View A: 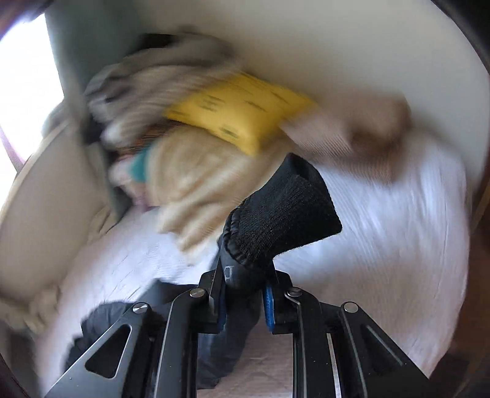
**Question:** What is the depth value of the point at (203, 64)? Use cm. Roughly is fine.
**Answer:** 47 centimeters

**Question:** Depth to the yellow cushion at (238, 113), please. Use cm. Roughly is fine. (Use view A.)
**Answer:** 36 centimeters

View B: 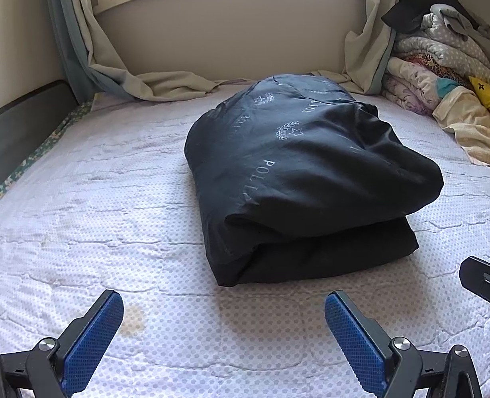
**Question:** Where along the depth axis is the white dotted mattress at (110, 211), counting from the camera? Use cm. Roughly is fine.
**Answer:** 34 centimeters

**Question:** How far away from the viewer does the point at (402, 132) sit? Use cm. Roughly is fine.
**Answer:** 52 centimeters

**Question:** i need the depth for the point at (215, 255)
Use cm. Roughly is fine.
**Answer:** 21 centimeters

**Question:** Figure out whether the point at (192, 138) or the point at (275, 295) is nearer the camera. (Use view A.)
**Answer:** the point at (275, 295)

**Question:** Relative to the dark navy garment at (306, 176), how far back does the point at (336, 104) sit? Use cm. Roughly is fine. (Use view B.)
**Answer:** 6 centimeters

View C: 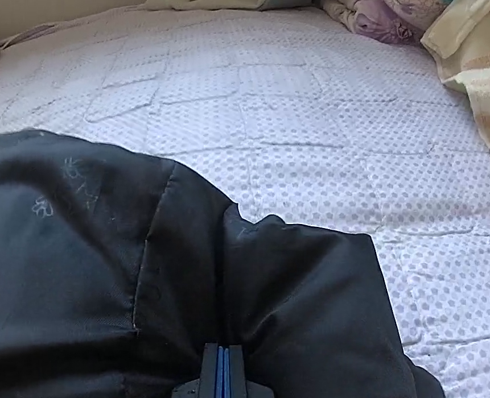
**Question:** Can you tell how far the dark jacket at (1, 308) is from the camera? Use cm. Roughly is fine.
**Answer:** 9 centimeters

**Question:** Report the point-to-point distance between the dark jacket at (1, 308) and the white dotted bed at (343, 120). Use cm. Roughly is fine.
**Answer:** 25 centimeters

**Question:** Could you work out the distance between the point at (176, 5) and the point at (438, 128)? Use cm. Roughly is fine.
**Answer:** 55 centimeters

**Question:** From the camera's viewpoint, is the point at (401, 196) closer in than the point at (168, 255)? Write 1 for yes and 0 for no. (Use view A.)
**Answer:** 1

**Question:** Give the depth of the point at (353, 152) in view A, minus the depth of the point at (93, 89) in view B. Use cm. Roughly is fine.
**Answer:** -65 centimeters

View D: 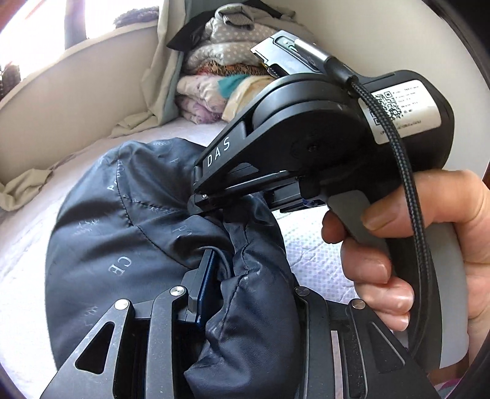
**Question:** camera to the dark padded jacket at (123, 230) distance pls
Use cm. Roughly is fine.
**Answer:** 13 centimeters

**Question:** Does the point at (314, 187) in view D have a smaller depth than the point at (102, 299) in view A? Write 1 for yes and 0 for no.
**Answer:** 1

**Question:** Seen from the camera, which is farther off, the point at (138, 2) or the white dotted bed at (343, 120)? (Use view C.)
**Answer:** the point at (138, 2)

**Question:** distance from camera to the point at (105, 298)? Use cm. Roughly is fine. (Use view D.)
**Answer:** 10 centimeters

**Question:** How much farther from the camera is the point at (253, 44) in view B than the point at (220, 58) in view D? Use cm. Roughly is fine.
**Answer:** 44 centimeters

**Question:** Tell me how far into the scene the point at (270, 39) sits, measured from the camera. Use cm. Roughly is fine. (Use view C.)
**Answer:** 42 centimeters

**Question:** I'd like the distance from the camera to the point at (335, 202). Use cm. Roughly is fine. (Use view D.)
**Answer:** 8 centimeters

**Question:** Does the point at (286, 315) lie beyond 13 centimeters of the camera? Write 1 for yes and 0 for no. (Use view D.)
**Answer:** 0

